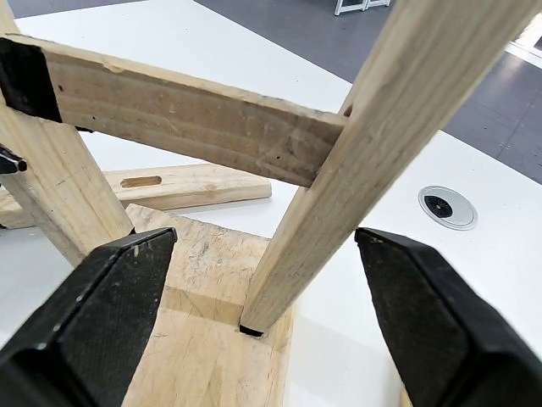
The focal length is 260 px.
whether the spot at pixel (134, 118) is farther from the viewer than the spot at pixel (185, 310)
Answer: No
whether the spot at pixel (296, 70) is farther from the viewer than the spot at pixel (373, 145)
Answer: Yes
whether the spot at pixel (392, 124) is farther from the viewer than the spot at pixel (317, 73)
Answer: No
How far from the camera would you say the spot at pixel (138, 189) is? [metres]
Answer: ~0.207 m
What distance separates the spot at pixel (296, 70) from the spot at pixel (317, 73)? [metres]
Answer: ~0.033 m
For the log: distance between the spot at pixel (373, 145) and the spot at pixel (392, 124)? [metres]
Answer: ~0.007 m
